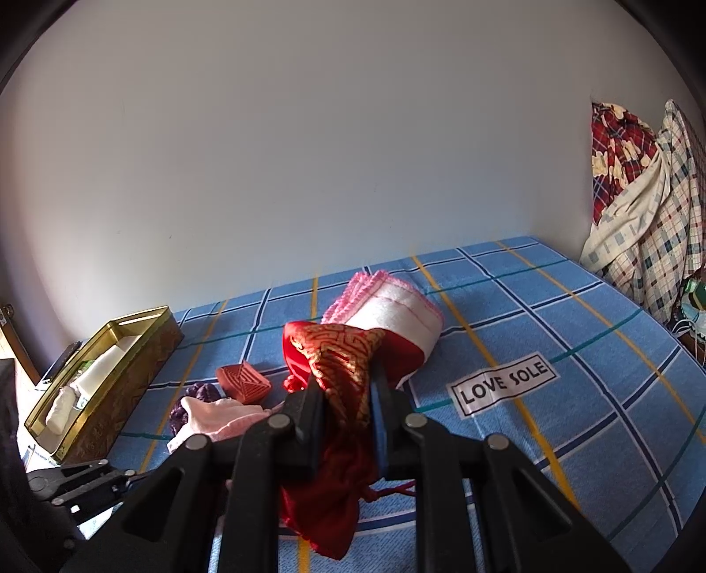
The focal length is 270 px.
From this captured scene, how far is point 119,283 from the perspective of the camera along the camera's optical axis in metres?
0.40

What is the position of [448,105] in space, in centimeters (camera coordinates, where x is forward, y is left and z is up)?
(30.8, -15.6, 29.9)

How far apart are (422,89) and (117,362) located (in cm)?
55.5

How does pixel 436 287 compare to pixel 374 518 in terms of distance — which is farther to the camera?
pixel 436 287

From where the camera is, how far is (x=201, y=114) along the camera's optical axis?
11.36 inches

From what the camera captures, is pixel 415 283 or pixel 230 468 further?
pixel 415 283

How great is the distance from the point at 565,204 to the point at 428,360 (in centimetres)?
48.2

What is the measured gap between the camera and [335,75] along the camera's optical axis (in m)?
0.28

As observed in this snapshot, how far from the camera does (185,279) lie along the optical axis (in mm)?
412

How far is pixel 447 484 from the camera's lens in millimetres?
51

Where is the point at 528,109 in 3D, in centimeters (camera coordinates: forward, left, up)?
(30.0, -32.4, 34.0)

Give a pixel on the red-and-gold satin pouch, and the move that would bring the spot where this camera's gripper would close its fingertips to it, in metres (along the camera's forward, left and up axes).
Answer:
(340, 357), offset (-0.024, 0.003, 0.014)

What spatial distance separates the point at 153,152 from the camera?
303 mm

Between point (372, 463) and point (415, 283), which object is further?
point (415, 283)

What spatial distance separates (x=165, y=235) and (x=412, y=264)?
0.41 meters

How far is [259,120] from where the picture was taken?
30.7 cm

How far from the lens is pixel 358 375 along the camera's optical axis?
101mm

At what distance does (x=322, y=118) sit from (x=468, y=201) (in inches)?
10.18
